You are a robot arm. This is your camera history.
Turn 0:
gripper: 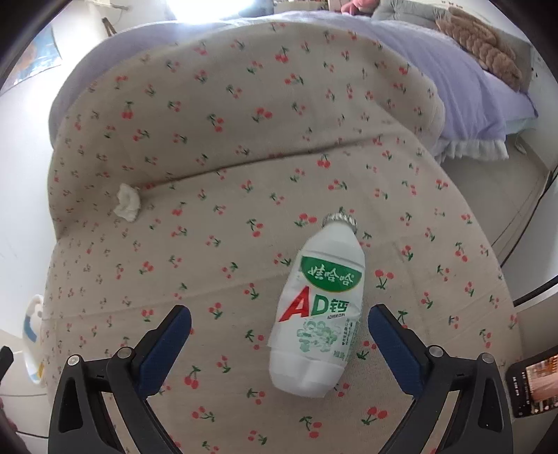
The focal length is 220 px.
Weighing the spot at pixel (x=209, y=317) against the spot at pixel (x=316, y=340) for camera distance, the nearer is the spot at pixel (x=316, y=340).
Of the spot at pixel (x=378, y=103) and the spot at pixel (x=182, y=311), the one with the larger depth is the spot at pixel (x=378, y=103).
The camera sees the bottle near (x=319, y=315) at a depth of 10.9 centimeters.
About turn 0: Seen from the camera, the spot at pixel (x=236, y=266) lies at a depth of 16.2 centimeters.
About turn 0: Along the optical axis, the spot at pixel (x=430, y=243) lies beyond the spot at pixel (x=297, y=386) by 5.5 centimeters.
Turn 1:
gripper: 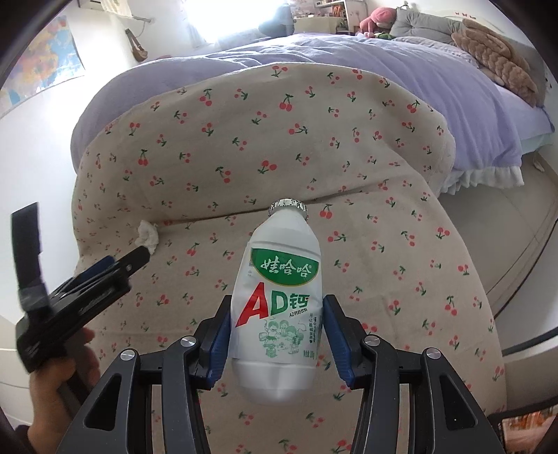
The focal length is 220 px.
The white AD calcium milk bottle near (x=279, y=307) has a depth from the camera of 9.3 centimeters.
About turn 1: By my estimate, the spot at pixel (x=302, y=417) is 12.3 centimeters from the camera.
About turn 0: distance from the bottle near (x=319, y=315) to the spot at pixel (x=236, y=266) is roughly 7.9 centimeters
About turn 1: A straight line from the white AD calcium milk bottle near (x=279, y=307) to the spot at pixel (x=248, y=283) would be 1.8 centimeters long.
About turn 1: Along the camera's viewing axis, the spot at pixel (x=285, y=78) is 15.6 centimeters out.
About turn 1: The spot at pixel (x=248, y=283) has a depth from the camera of 9.9 centimeters.
